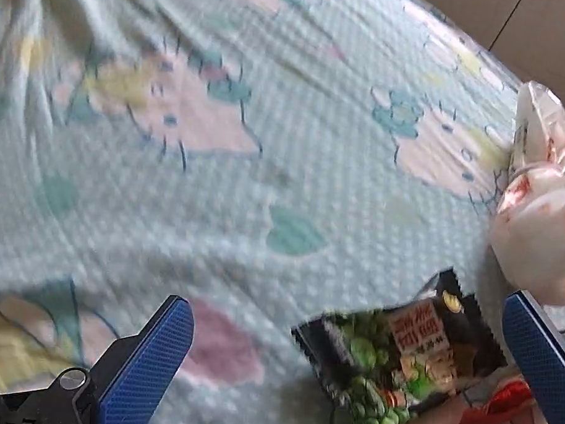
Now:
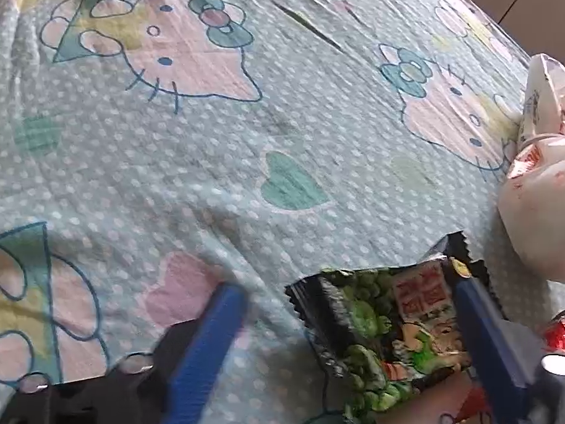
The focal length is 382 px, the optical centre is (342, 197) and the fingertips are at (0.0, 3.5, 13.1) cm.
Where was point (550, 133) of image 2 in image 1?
[539, 162]
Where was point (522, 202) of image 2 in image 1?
[511, 234]
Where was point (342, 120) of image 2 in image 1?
[338, 168]
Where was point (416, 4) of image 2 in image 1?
[406, 42]
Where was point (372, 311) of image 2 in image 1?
[371, 346]
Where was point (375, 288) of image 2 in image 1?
[372, 325]
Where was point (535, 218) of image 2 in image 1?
[523, 248]
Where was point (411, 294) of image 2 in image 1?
[406, 329]
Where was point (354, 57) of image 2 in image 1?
[347, 103]
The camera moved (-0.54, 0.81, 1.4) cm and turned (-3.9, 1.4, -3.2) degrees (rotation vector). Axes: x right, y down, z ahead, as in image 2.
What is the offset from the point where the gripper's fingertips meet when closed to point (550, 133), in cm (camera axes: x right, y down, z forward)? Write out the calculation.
Same point in image 1: (539, 162)
Lens distortion: too large to triangulate
Depth ≈ 20.1 cm
Right of the camera ≈ 12.4 cm
Down from the camera ≈ -3.8 cm
Offset = (right, down, depth) - fingertips = (12.4, -3.8, 20.1) - (0.0, 3.5, 13.1) = (12.4, -7.3, 7.0) cm
Between the fingers? no
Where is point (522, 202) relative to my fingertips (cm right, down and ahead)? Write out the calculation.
Same point in image 1: (511, 234)
Lens distortion: too large to triangulate
Depth ≈ 16.1 cm
Right of the camera ≈ 8.3 cm
Down from the camera ≈ 0.2 cm
Offset = (right, down, depth) - fingertips = (8.3, 0.2, 16.1) - (0.0, 3.5, 13.1) = (8.3, -3.3, 3.0) cm
Between the fingers? no
